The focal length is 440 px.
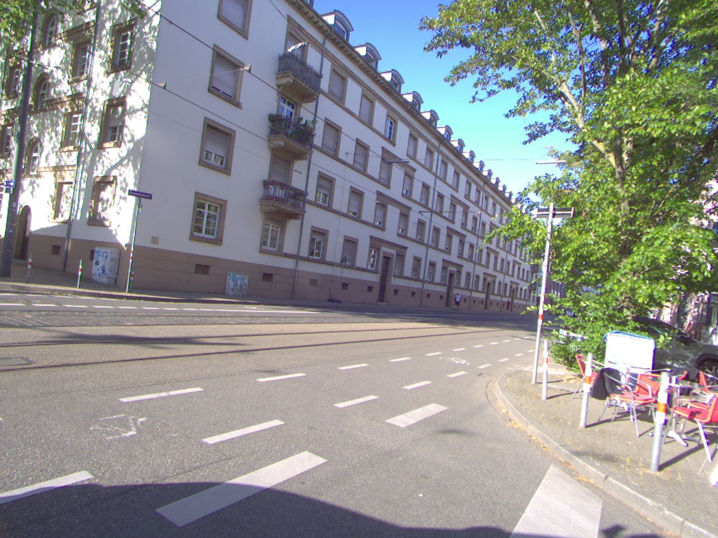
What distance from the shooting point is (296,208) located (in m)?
23.9

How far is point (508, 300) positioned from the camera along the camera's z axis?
68.6 m

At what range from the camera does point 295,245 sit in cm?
2526

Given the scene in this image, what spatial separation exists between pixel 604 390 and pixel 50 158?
24.6 m

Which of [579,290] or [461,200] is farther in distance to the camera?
[461,200]

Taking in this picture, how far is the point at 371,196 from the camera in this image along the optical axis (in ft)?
104

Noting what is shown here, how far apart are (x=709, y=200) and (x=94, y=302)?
49.6 feet

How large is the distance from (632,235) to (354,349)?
6505 millimetres

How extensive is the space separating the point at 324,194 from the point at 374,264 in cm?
768

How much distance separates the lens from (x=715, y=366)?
1063cm

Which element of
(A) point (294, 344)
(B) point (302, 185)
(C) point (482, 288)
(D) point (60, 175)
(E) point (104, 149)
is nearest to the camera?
(A) point (294, 344)

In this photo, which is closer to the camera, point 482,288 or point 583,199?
point 583,199

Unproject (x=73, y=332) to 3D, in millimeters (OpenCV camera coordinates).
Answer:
(-5100, 1099, 7897)

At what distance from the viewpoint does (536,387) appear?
8264 millimetres

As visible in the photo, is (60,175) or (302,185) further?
(302,185)

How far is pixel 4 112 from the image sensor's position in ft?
80.4

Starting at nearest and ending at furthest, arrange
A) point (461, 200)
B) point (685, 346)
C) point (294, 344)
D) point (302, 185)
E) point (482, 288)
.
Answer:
point (294, 344)
point (685, 346)
point (302, 185)
point (461, 200)
point (482, 288)

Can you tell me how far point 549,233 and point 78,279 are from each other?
57.7 feet

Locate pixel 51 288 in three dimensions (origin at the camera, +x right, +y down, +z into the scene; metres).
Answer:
(-9.73, 0.62, 14.04)

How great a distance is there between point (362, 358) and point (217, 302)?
10900 millimetres

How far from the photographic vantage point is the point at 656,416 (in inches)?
268

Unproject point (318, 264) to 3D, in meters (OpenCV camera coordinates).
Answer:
(-2.49, -0.24, 27.24)

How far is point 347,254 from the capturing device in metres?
30.2
